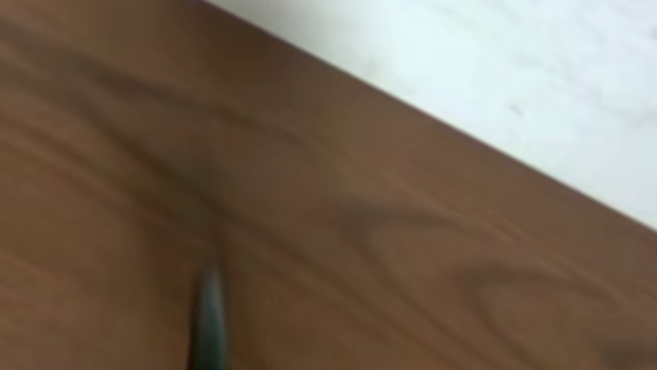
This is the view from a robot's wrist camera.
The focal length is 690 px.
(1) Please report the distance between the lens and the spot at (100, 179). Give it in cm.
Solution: about 38.7 cm
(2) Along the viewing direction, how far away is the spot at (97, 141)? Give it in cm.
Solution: about 39.5 cm
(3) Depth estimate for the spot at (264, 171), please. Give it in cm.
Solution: about 42.9 cm
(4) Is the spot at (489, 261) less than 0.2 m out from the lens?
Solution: nope
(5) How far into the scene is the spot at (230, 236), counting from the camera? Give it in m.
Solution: about 0.406 m
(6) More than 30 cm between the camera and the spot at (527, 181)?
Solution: yep
